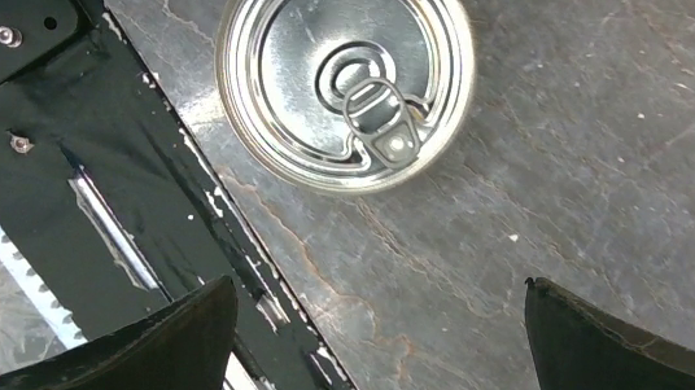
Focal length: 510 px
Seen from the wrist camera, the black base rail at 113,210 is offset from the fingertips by 14.7 cm to the left.
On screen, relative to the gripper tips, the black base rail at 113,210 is higher.
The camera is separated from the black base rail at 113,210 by 27.7 cm.
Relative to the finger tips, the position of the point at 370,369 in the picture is lower.
